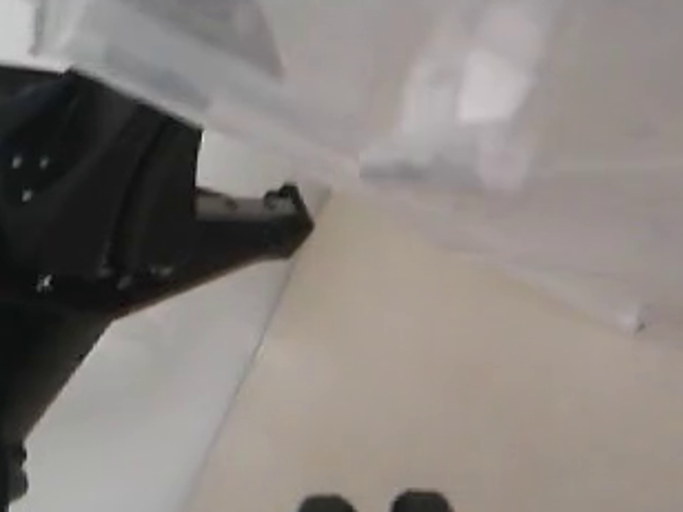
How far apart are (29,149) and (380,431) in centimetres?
30.5

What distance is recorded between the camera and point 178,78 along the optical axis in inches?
10.89

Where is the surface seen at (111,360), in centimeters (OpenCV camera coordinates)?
(-17.2, 7.8, 82.5)

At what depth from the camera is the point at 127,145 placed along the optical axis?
0.296 metres

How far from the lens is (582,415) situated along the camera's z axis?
0.402 meters

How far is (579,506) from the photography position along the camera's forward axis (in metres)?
0.378

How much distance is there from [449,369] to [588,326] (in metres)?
0.116

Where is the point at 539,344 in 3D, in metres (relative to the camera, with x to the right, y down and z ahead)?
(0.083, 0.037, 0.456)

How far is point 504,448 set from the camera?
17.52 inches

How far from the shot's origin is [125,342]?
82.9 centimetres

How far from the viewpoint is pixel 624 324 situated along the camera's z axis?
0.402 metres

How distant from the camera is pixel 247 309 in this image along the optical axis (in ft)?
2.837

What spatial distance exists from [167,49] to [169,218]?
6.2 centimetres

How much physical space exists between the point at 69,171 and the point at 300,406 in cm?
42.9

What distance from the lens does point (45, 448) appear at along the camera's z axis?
812 millimetres

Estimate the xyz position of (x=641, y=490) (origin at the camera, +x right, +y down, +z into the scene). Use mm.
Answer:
(97, 76, 349)
